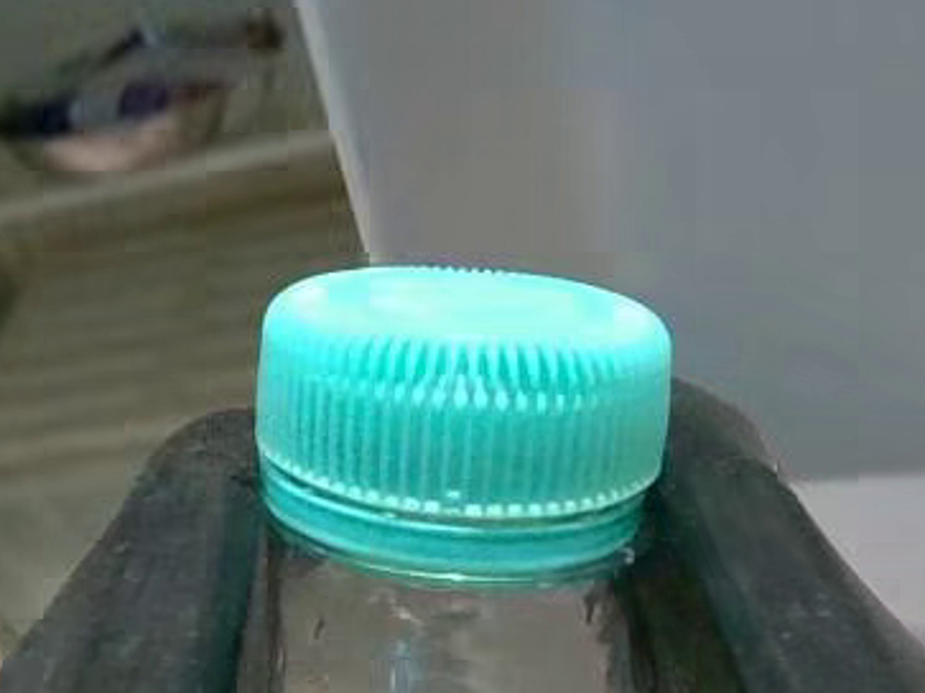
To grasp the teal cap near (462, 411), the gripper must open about twenty-nine millimetres.
